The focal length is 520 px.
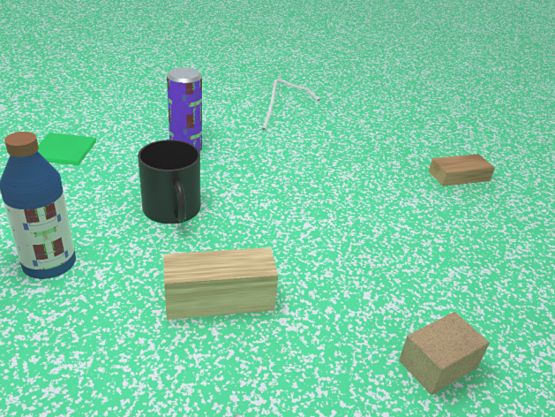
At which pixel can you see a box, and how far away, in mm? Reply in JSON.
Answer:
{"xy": [443, 352], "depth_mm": 519}

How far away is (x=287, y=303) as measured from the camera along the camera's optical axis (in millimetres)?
612

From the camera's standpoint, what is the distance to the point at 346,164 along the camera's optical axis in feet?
2.886

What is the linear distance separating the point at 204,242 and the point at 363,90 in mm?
614

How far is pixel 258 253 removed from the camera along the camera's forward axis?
0.595 m

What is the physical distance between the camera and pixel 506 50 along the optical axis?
1451mm

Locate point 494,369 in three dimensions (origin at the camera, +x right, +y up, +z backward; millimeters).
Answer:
(232, -172, -559)

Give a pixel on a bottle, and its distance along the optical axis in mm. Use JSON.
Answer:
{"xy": [36, 209], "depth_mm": 556}

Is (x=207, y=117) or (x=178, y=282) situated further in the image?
(x=207, y=117)

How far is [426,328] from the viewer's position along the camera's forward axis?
0.542m

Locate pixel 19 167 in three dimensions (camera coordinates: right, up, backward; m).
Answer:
(-0.264, 0.042, -0.538)

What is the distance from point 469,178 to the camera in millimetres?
855

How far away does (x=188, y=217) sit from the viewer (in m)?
0.720

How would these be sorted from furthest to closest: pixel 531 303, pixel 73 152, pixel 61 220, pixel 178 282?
pixel 73 152
pixel 531 303
pixel 61 220
pixel 178 282

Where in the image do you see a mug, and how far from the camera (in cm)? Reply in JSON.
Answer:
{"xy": [169, 181], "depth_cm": 67.3}

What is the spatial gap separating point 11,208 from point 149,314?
0.602ft

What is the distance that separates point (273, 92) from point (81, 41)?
0.503 m

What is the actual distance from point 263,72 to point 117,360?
80.2cm

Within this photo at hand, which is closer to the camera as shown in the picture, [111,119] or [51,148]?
[51,148]

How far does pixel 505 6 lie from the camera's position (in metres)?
1.860
